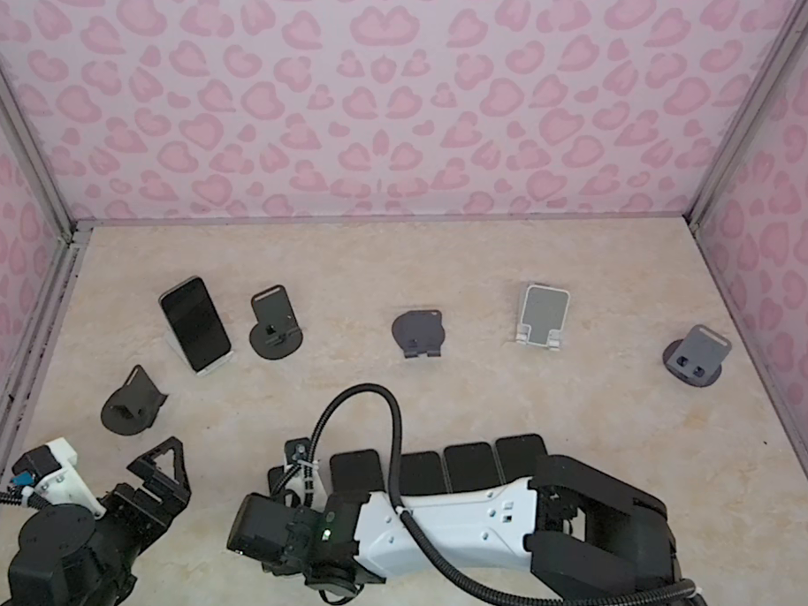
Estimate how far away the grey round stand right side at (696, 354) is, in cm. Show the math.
Physical size: about 9.4 cm
Opposite edges: (682, 383), (711, 326)
Size in the image = sqrt((711 - 682)^2 + (383 - 326)^2) = 64 px
Focal length: about 660 px
Depth = focal length * physical size / size in the image = 660 * 9.4 / 64 = 96.9 cm
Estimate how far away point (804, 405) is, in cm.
101.6
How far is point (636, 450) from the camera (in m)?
0.943
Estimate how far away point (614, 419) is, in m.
0.982
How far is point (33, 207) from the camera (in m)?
1.167
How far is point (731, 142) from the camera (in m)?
1.125
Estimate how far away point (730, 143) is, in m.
1.127
